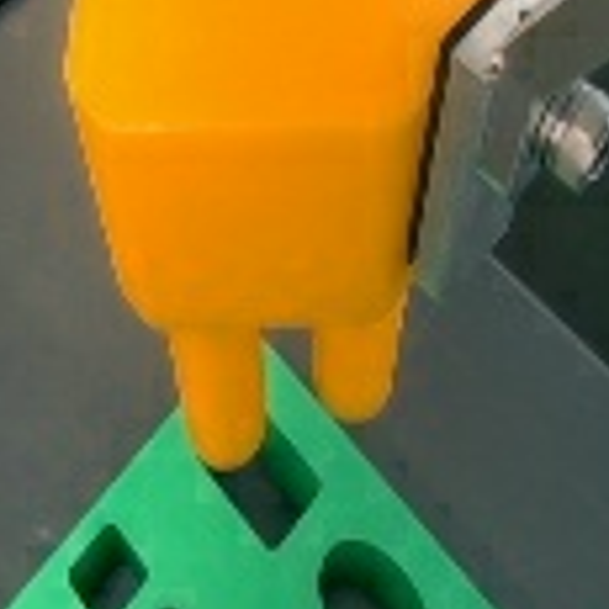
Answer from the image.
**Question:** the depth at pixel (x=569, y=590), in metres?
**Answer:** 0.425

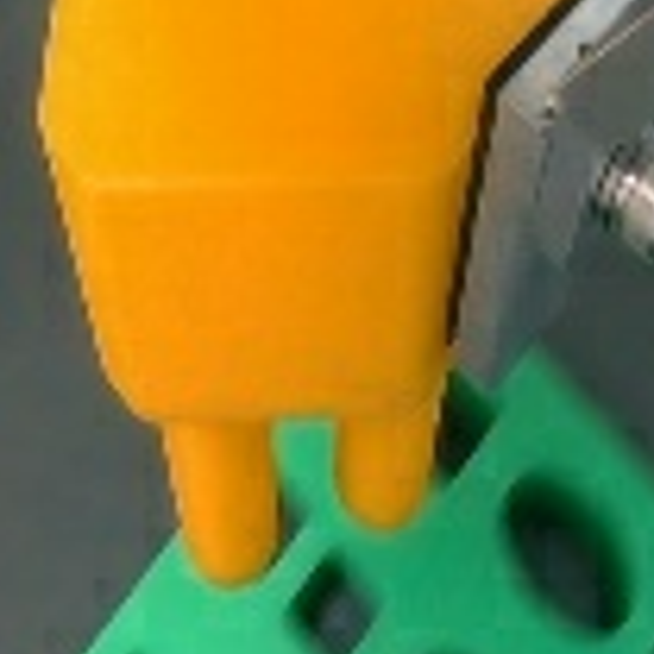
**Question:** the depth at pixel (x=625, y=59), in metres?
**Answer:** 0.104

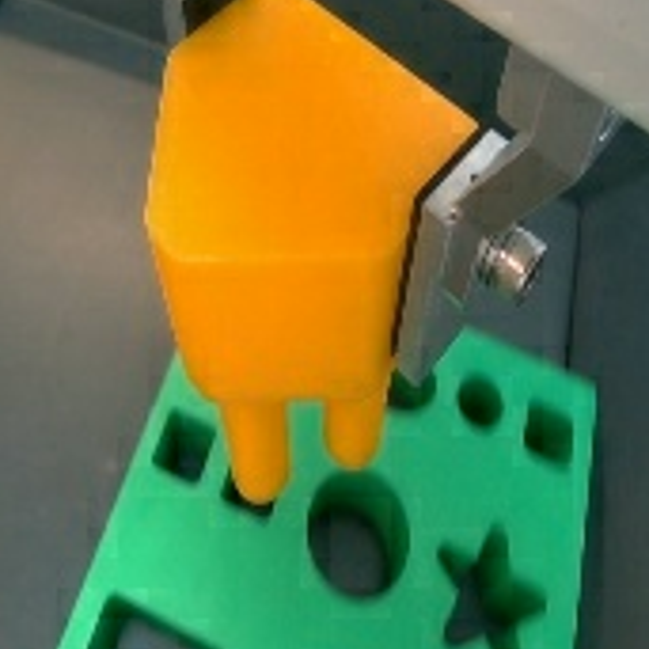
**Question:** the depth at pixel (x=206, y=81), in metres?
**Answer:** 0.137

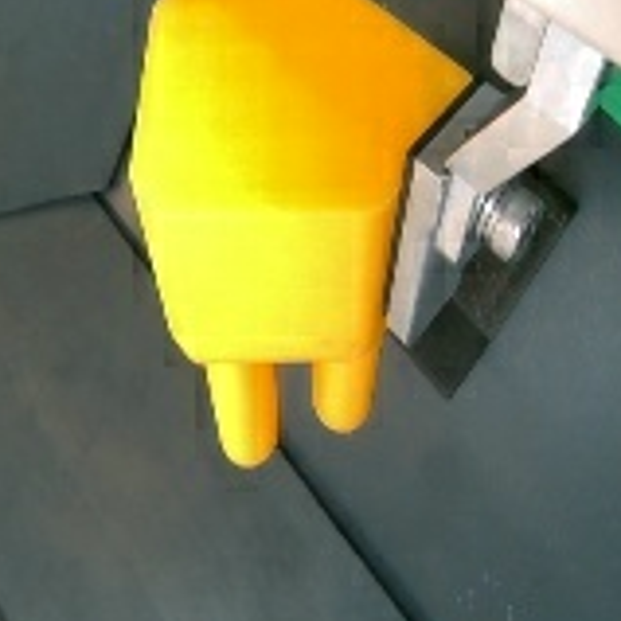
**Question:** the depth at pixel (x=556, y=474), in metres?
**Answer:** 0.374

